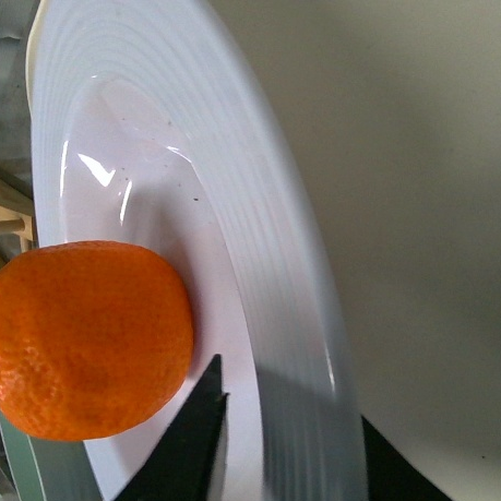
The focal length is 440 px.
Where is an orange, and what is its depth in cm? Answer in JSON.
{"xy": [86, 332], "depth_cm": 12.6}
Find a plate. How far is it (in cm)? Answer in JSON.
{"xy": [162, 155], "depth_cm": 15.4}
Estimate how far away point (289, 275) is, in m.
0.065
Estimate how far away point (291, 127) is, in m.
0.105
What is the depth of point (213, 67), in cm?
7.2
